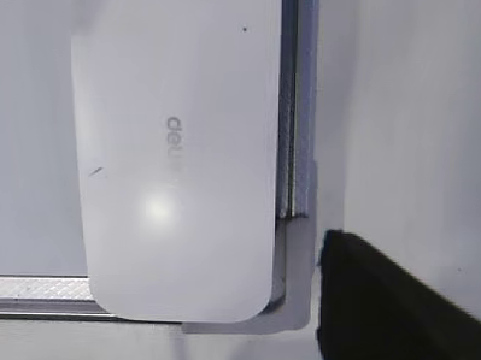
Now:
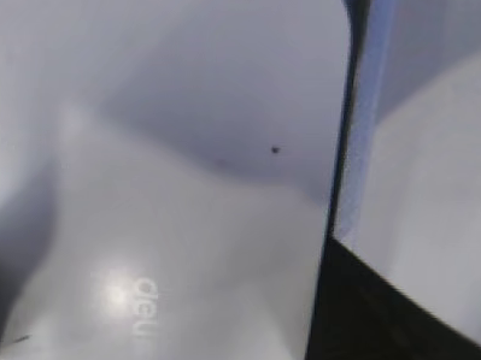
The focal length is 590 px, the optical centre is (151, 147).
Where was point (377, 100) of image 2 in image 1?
[325, 31]
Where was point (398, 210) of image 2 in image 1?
[347, 112]
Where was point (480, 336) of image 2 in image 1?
[419, 212]
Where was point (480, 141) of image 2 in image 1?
[397, 57]
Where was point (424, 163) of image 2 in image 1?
[361, 75]
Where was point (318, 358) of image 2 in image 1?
on the gripper
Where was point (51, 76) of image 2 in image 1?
out of view
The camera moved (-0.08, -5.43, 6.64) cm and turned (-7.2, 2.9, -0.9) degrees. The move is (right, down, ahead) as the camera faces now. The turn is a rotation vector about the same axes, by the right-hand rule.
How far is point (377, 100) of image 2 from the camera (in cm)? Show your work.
In image 1: (325, 31)
Lens distortion: small
With the camera's turn undone = (325, 31) rotated by (7.2, -2.9, 0.9) degrees = (301, -44)
Shift in y = -44 − 100 = -144 px
Pixels from centre = -44 − 147 = -191 px
Depth = (focal length × move down − pixels from centre × move ahead) ÷ shift = (590 × (-5.43) − (-191) × 6.64) ÷ (-144) = (-3203.7 − (-1268.24)) ÷ (-144) = -1935.46 ÷ (-144) = 13.4 cm
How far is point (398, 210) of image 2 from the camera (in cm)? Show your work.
In image 1: (347, 112)
Lens distortion: small
With the camera's turn undone = (347, 112) rotated by (7.2, -2.9, 0.9) degrees = (318, 41)
Shift in y = 41 − 210 = -169 px
Pixels from centre = 41 − 147 = -106 px
Depth = (focal length × move down − pixels from centre × move ahead) ÷ shift = (590 × (-5.43) − (-106) × 6.64) ÷ (-169) = (-3203.7 − (-703.84)) ÷ (-169) = -2499.86 ÷ (-169) = 14.8 cm
